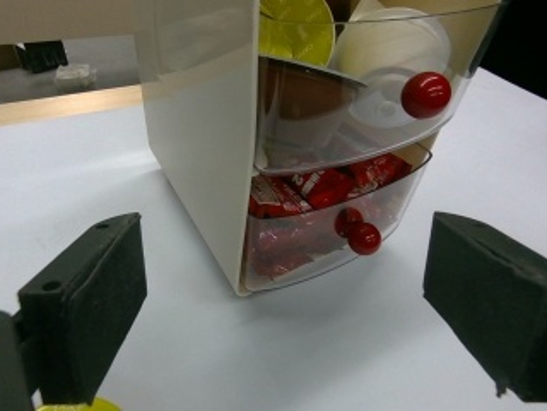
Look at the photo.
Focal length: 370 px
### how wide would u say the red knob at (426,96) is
That'd be about 1.7 centimeters.

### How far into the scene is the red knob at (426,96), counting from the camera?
The red knob at (426,96) sits about 13.3 centimeters away.

